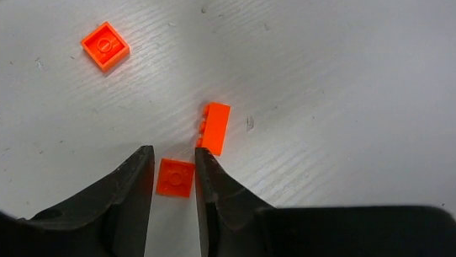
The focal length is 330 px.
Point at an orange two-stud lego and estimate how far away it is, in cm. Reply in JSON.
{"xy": [106, 46], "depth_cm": 14.9}
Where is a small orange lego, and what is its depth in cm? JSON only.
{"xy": [175, 179], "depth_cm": 15.3}
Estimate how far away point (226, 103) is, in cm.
16.2
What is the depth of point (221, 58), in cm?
16.3
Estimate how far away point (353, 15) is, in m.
0.175
